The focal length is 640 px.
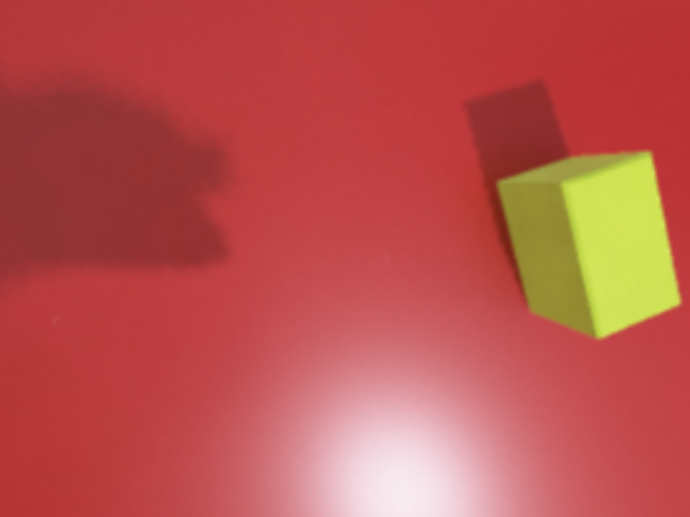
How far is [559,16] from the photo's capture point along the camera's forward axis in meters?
0.234

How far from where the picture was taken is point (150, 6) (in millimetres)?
207

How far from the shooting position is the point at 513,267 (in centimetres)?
24.1

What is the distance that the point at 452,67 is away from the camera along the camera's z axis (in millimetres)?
228

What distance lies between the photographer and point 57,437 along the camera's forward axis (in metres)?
0.215

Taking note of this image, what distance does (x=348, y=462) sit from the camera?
0.237m

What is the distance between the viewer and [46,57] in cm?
20.3

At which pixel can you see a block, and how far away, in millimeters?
(592, 242), 193 millimeters
